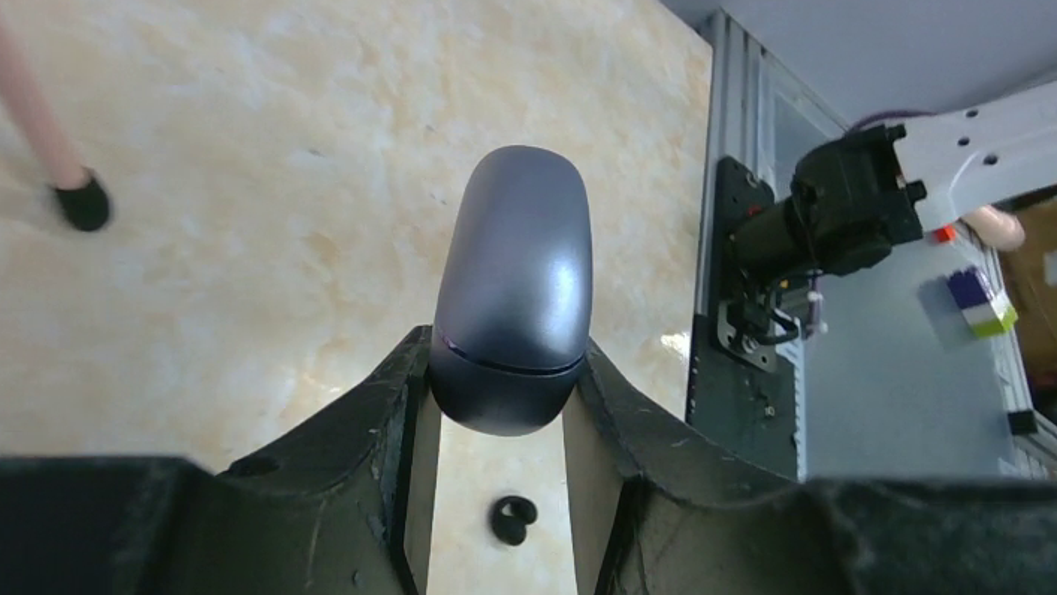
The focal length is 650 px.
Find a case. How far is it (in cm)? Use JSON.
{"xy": [513, 280], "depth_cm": 10.5}
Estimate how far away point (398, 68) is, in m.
0.421
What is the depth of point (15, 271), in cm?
26.4
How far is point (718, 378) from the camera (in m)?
0.488
